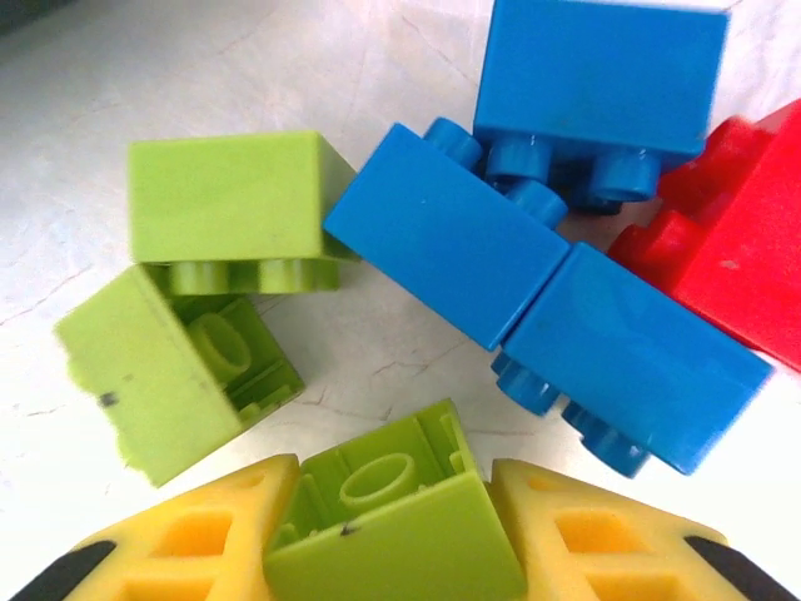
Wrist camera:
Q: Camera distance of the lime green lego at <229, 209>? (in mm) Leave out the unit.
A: 75
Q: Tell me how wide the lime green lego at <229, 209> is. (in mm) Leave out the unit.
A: 32
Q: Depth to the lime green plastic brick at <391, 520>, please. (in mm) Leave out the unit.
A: 59
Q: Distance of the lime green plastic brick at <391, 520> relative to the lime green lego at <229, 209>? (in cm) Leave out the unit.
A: 5.0
